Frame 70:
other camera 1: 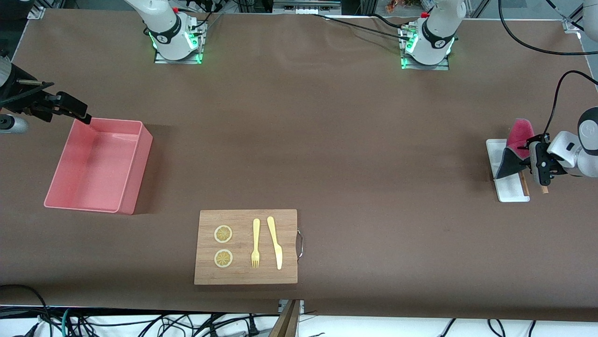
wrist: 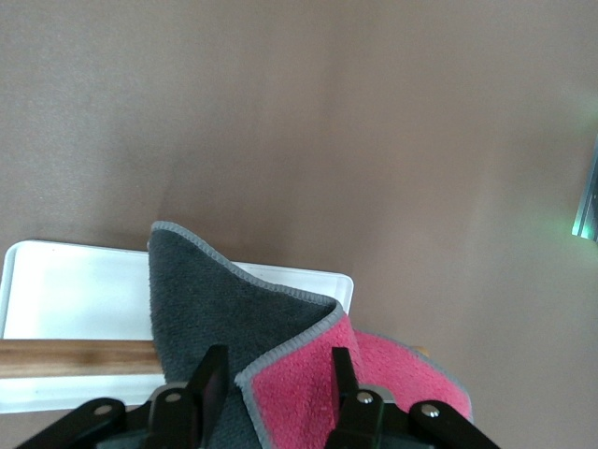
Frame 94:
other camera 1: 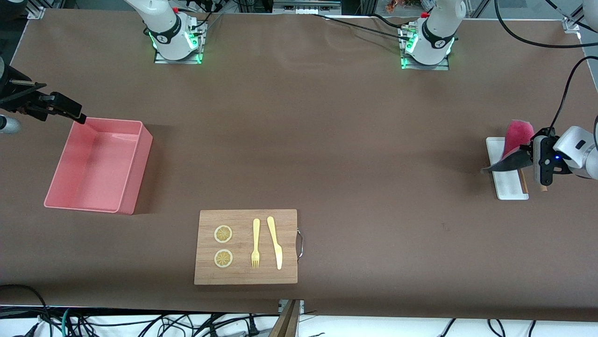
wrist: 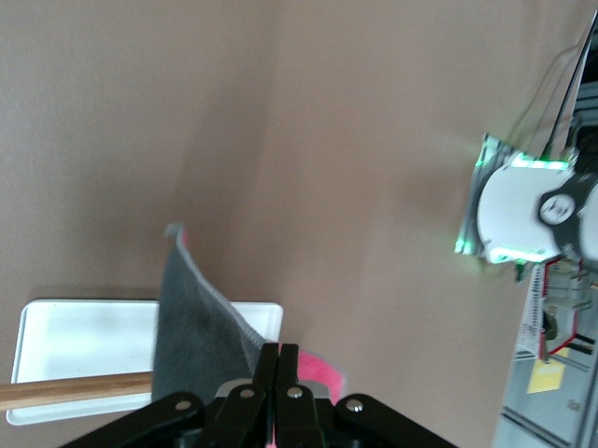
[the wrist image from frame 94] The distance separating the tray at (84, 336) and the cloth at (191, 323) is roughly 194 millimeters.
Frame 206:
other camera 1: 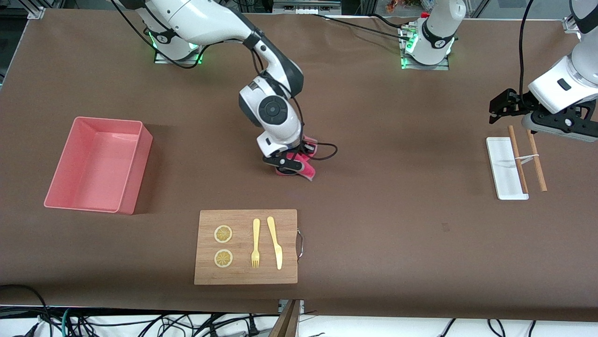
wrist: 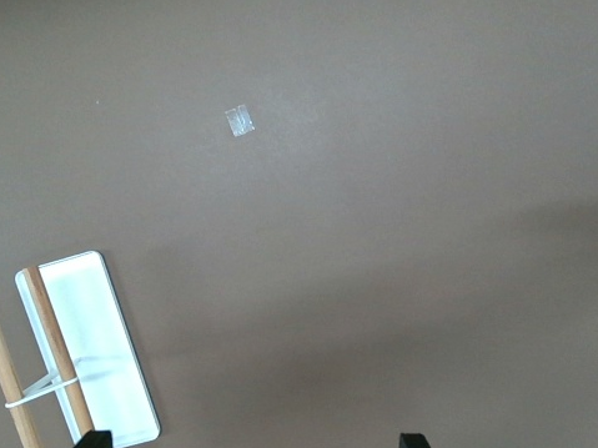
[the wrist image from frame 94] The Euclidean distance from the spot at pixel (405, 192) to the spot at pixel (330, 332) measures 215 millimeters.
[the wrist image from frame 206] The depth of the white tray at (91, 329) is 561 millimeters.
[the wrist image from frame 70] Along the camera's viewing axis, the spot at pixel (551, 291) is 442 millimeters out.
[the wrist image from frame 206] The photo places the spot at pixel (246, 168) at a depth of 556 millimeters.
